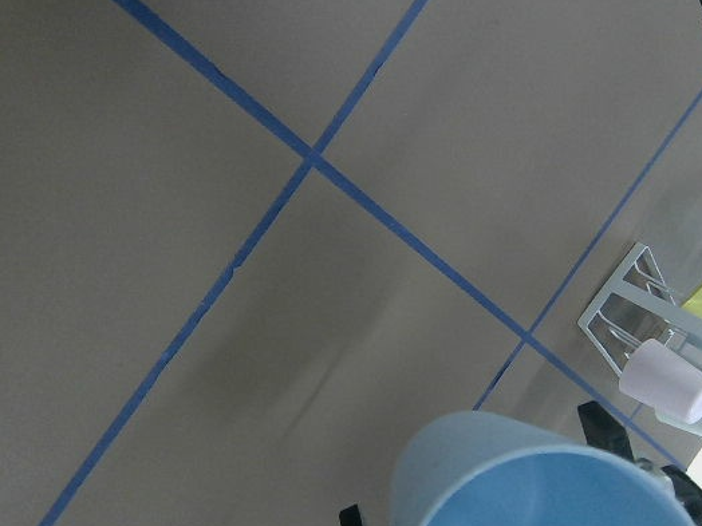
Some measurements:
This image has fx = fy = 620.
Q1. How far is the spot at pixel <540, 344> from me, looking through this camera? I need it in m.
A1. 0.757 m

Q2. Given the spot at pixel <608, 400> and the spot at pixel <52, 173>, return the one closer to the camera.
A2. the spot at pixel <52, 173>

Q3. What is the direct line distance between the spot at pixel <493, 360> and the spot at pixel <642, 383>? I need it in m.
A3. 0.173 m

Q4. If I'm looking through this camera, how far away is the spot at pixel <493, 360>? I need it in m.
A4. 0.712 m

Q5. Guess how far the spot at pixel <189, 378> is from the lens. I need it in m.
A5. 0.485 m

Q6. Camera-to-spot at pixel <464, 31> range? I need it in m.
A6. 0.501 m

